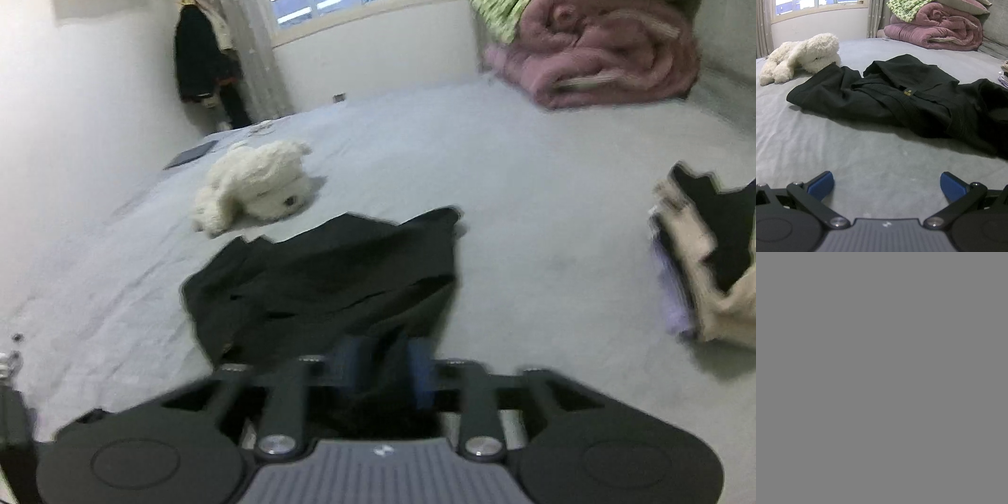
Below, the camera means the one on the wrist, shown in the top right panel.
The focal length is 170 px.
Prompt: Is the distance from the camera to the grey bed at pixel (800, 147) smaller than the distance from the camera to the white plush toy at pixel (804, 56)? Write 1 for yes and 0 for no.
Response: 1

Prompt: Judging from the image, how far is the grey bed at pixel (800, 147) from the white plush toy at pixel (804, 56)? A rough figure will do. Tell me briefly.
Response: Roughly 12 inches.

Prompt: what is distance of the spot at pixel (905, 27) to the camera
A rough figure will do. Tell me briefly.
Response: I'd estimate 36 inches.

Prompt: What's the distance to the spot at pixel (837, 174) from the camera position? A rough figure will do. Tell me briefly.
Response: Around 6 inches.

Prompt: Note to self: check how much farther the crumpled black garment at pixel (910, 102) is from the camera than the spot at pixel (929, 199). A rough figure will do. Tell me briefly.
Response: 2 inches behind.

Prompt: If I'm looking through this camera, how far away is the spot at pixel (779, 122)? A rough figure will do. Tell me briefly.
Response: About 8 inches.

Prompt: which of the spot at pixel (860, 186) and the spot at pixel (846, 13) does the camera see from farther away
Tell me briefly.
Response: That would be the spot at pixel (846, 13).

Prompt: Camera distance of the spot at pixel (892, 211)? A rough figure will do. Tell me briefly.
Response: About 4 inches.

